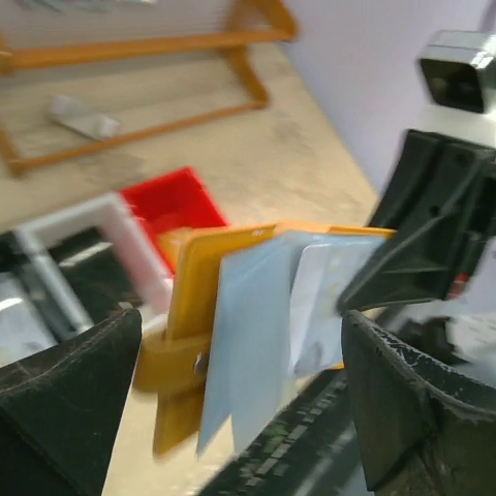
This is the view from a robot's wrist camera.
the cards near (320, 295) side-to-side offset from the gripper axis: Right: 4.1 centimeters.
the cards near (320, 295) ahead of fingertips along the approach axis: 5.4 centimeters.
